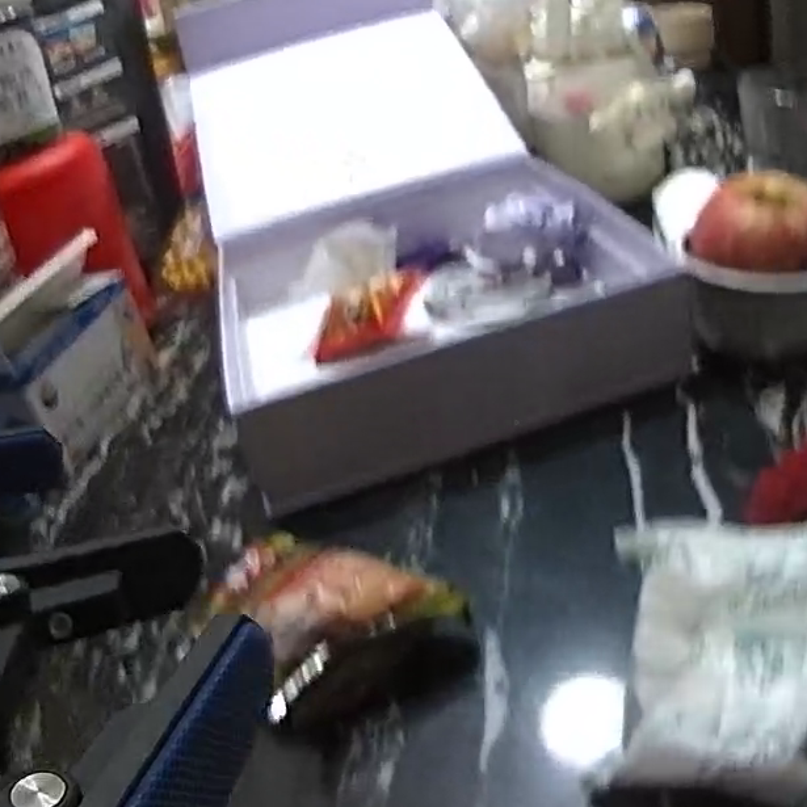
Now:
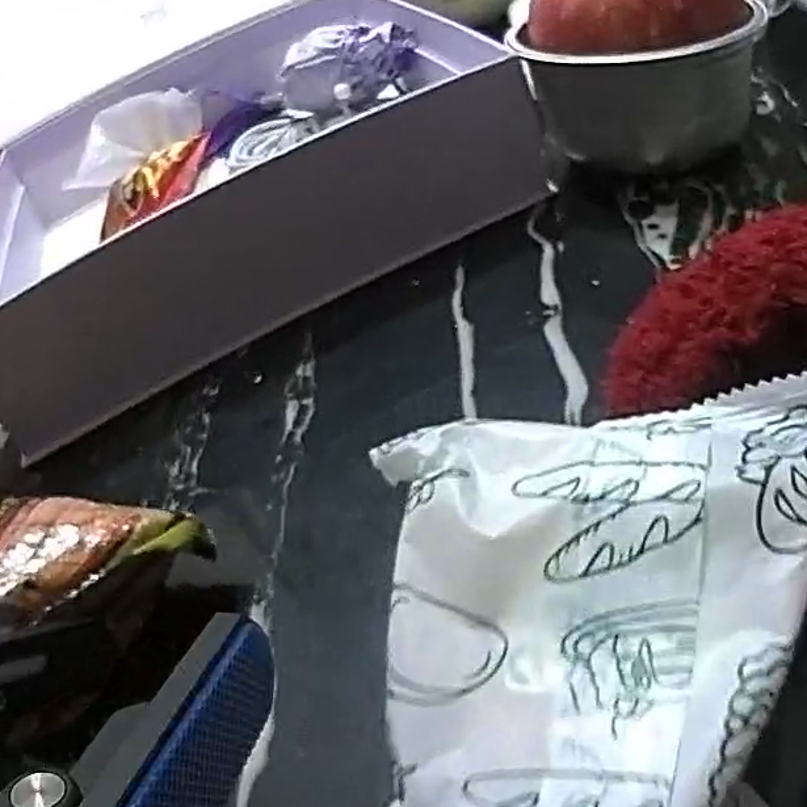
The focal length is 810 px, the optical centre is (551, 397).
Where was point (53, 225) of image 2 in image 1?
[251, 313]
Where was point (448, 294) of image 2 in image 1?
[618, 435]
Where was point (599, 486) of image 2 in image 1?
[760, 566]
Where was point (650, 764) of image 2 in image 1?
[780, 711]
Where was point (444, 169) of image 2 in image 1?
[623, 344]
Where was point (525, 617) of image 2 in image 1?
[716, 634]
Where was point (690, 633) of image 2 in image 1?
[802, 647]
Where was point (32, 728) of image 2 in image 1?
[313, 702]
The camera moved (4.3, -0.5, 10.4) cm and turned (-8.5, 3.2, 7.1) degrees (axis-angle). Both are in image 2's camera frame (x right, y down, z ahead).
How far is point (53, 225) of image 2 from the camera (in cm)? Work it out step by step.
Match in image 1: (251, 313)
Lens distortion: too large to triangulate
Depth by eye ≈ 38.4 cm
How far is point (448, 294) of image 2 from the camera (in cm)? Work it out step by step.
Match in image 1: (618, 435)
Lens distortion: small
Without the rotation = (618, 435) rotated by (8.5, -3.2, -7.1) degrees = (570, 309)
Shift in x = 570 − 448 = 122 px
Pixels from centre = 570 − 551 = 19 px
Depth = (focal length × move right − pixels from centre × move ahead) / shift = (810 × 4.3 − 19 × 10.4) / 122 = (3483 − 197.6) / 122 = 3285.4 / 122 = 26.9 cm
